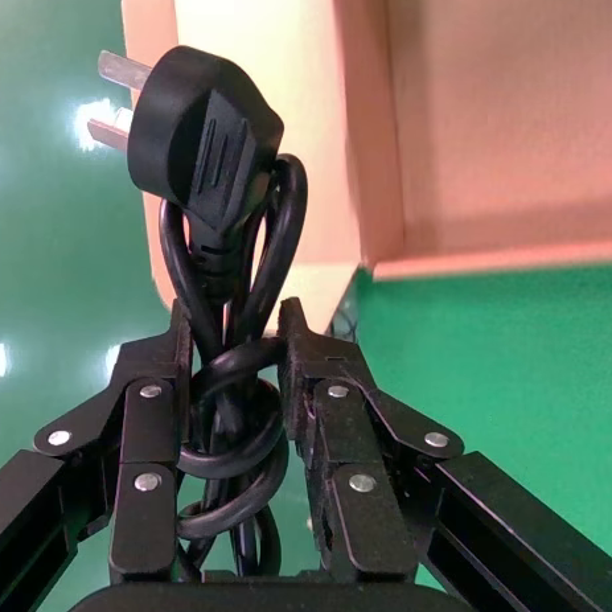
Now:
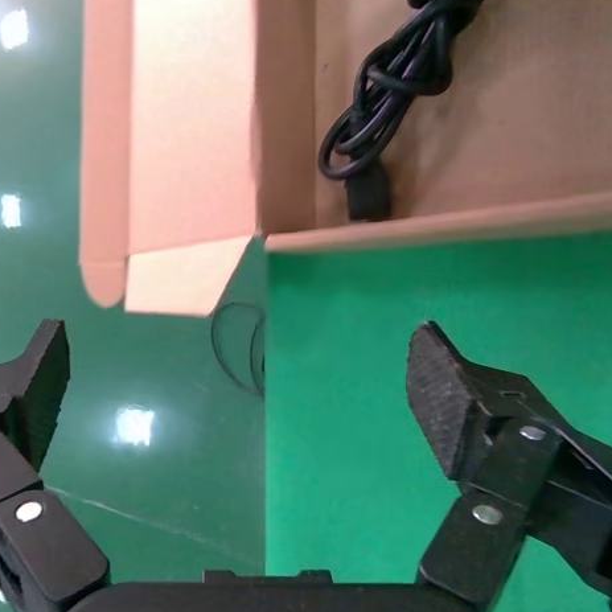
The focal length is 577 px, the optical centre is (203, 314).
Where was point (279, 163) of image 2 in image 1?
[374, 187]
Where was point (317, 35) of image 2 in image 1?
[392, 45]
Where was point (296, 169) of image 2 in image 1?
[387, 188]
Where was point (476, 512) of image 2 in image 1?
on the gripper
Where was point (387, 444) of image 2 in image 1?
[495, 435]
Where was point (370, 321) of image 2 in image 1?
[472, 328]
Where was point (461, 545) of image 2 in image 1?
on the gripper
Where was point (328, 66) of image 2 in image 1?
[407, 79]
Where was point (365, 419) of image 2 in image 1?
[471, 414]
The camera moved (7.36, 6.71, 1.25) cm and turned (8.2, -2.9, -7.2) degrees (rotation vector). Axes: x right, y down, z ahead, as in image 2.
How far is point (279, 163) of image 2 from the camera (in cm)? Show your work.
Same point in image 1: (374, 187)
Lens distortion: small
With the camera's turn undone = (374, 187) rotated by (-8.2, 2.9, 7.2) degrees = (412, 294)
Parallax in x = 412 − 279 = 133 px
Pixels from centre = 412 − 203 = 209 px
Depth = (focal length × move right − pixels from centre × move ahead) ÷ parallax = (577 × 7.36 − 209 × 1.25) ÷ 133 = (4246.72 − 261.25) ÷ 133 = 3985.47 ÷ 133 = 30.0 cm
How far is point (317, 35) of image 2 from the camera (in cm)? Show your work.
Same point in image 1: (392, 45)
Lens distortion: small
With the camera's turn undone = (392, 45) rotated by (-8.2, 2.9, 7.2) degrees = (441, 162)
Parallax in y = 162 − 35 = 127 px
Pixels from centre = 162 − 314 = -152 px
Depth = (focal length × move down − pixels from centre × move ahead) ÷ parallax = (577 × 6.71 − (-152) × 1.25) ÷ 127 = (3871.67 − (-190)) ÷ 127 = 4061.67 ÷ 127 = 32.0 cm
